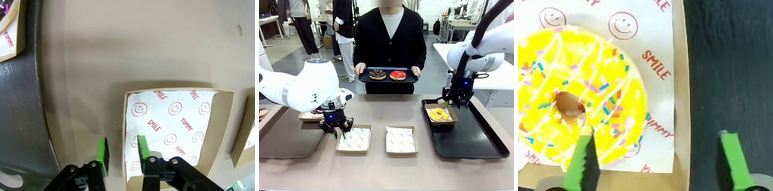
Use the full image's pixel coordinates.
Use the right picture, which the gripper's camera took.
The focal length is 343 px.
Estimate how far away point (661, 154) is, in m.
0.213
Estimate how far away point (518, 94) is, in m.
0.194
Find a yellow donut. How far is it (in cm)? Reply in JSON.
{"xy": [572, 98], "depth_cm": 19.0}
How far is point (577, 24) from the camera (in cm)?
17.9
